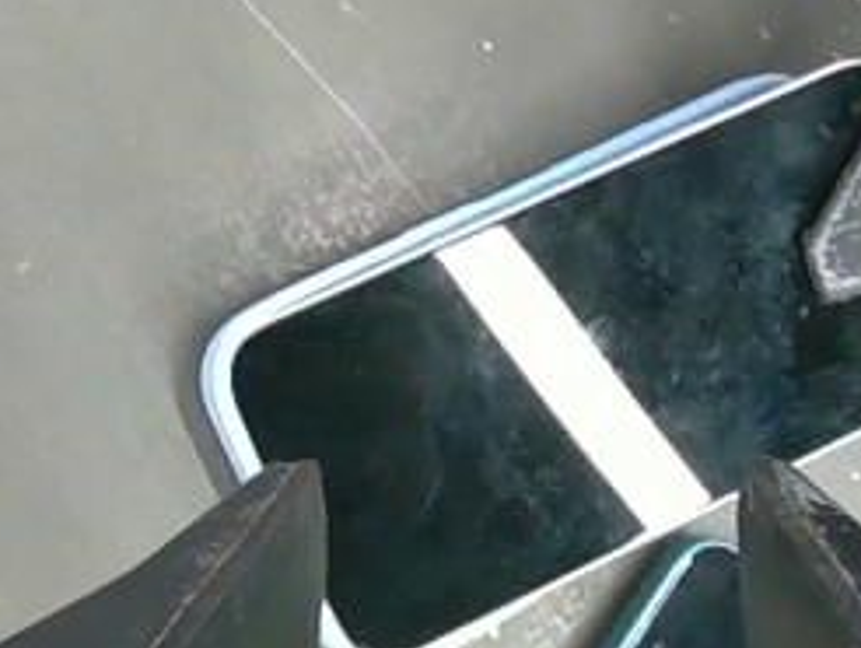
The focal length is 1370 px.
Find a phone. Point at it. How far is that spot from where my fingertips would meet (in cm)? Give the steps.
Where the fingertips would meet: at (527, 497), depth ~ 14.9 cm
Phone: at (526, 387), depth ~ 27.0 cm
Forward = object depth - fingertip depth = 27.0 - 14.9 = 12.1 cm
Right of the fingertips ~ 0.1 cm
Down from the fingertips ~ -0.6 cm
Straight-line distance = sqrt(forward**2 + right**2 + down**2) = sqrt(12.1**2 + 0.1**2 + (-0.6)**2) = 12.1 cm
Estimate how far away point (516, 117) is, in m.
0.29
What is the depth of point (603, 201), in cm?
27.2
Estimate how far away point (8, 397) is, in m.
0.24
